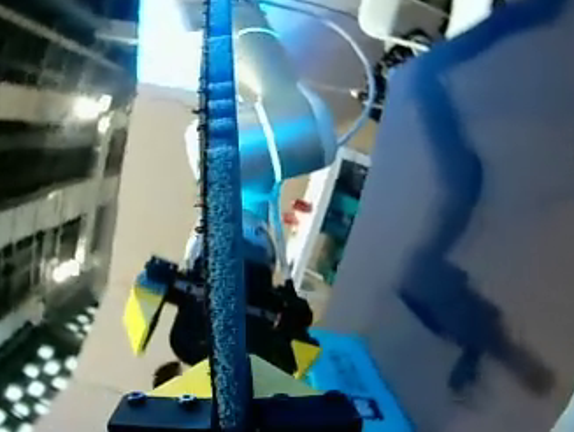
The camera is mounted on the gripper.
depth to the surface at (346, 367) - 23.6 inches
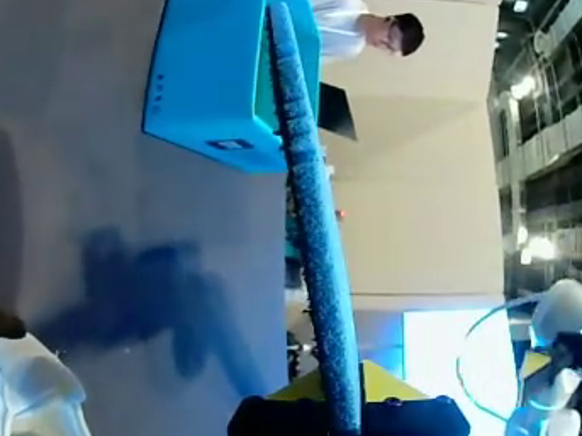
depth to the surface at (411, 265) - 88.1 inches
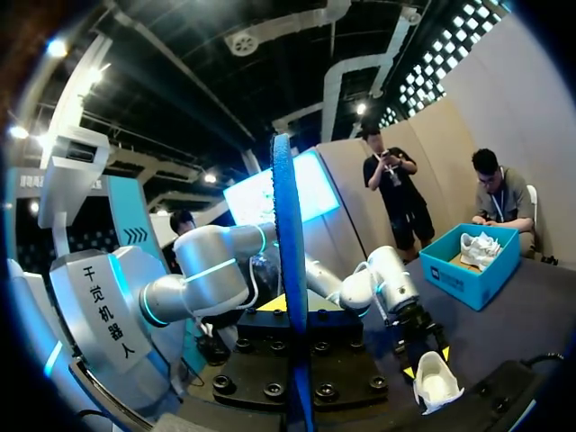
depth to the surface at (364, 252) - 78.6 inches
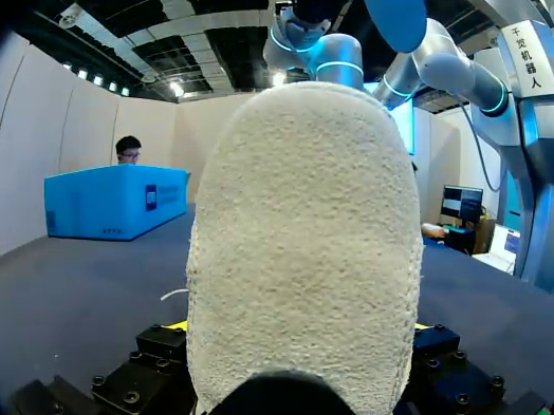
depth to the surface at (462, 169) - 88.1 inches
